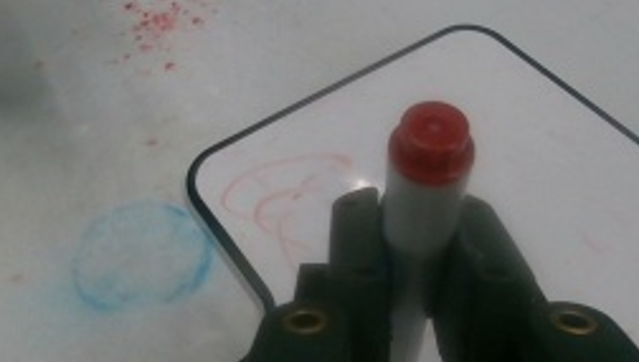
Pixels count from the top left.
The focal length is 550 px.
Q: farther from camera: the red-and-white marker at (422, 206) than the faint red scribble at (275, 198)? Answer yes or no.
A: no
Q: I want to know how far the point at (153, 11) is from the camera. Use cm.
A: approx. 28.0 cm
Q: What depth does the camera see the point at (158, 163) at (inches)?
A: approx. 8.8 in
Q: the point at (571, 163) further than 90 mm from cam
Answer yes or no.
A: yes
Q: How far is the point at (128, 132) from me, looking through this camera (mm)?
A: approx. 233 mm
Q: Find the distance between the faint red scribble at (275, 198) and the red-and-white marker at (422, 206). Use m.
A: approx. 0.128 m
